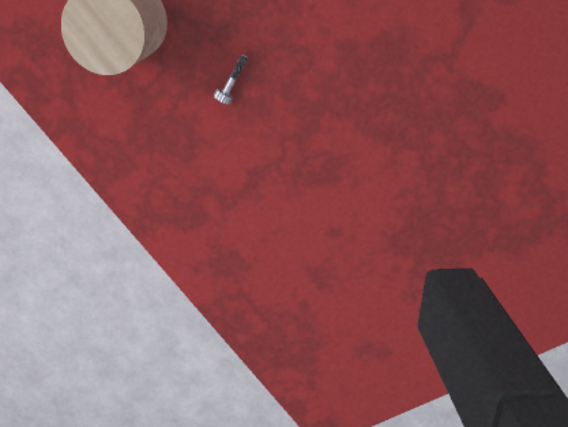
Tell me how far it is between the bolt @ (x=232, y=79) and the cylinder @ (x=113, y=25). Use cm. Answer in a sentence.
The segment joining the bolt @ (x=232, y=79) and the cylinder @ (x=113, y=25) has a length of 8.4 cm.

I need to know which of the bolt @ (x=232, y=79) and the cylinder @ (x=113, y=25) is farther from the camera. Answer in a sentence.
Checking the bolt @ (x=232, y=79) against the cylinder @ (x=113, y=25), the farther from the camera turns out to be the bolt.

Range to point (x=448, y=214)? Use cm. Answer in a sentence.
From the lens, point (x=448, y=214) is about 40.6 cm away.

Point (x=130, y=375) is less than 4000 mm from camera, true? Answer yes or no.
yes

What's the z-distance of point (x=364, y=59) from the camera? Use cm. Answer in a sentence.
Measured from the camera, point (x=364, y=59) is 36.5 cm away.

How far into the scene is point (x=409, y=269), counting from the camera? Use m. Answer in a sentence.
In this image, the depth of point (x=409, y=269) is roughly 0.425 m.

